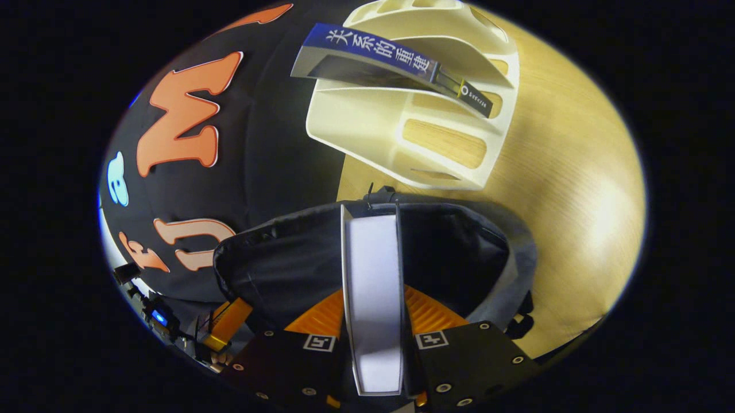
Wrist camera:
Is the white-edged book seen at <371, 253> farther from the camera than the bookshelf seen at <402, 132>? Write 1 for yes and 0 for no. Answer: 0
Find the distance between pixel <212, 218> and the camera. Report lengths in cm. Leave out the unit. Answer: 41
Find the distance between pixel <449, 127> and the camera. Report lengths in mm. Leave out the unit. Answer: 246
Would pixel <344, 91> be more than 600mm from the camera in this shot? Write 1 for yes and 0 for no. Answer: 0
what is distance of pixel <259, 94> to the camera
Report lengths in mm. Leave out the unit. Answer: 301
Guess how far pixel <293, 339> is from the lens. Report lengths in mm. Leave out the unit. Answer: 60
